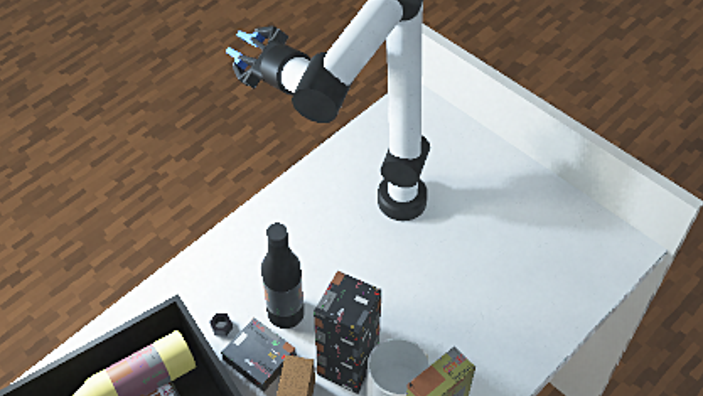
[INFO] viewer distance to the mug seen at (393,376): 1.38 metres
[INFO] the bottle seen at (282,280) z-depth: 1.32 metres
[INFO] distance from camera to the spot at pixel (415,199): 1.54 metres
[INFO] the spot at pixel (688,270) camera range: 2.27 metres
